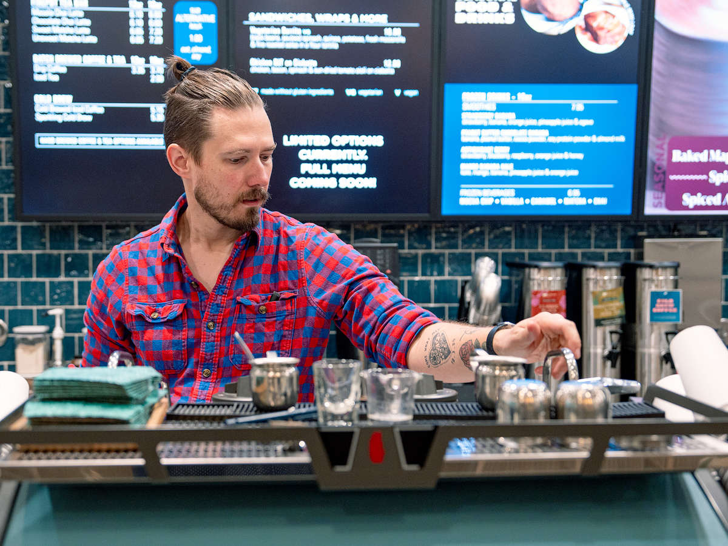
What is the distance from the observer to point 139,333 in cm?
179

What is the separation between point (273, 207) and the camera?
3018 mm

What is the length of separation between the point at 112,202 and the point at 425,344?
71.7 inches

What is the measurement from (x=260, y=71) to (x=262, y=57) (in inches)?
2.2

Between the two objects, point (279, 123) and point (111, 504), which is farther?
point (279, 123)

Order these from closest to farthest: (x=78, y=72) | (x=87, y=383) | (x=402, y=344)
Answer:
(x=87, y=383) < (x=402, y=344) < (x=78, y=72)

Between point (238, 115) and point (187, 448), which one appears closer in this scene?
point (187, 448)

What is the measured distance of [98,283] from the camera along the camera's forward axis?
6.12 feet

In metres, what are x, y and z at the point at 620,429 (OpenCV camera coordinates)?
(0.33, 0.20, 0.94)

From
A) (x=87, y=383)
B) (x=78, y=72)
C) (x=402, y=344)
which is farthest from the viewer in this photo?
(x=78, y=72)

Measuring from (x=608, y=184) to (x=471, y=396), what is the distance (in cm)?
117

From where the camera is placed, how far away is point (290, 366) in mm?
1097

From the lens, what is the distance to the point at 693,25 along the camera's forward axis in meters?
3.09

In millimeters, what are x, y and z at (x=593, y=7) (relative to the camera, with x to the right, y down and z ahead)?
(957, -1109, 3023)

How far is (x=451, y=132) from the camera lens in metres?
3.05

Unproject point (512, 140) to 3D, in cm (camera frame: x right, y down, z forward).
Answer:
(63, -56, 306)

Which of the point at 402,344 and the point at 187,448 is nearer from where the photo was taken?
the point at 187,448

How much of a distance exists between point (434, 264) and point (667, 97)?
1221 mm

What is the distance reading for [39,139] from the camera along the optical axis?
2.91 metres

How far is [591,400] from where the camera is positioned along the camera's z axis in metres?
1.02

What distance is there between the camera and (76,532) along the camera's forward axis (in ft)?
3.22

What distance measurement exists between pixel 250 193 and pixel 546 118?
67.2 inches

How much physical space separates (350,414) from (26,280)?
2.53 meters
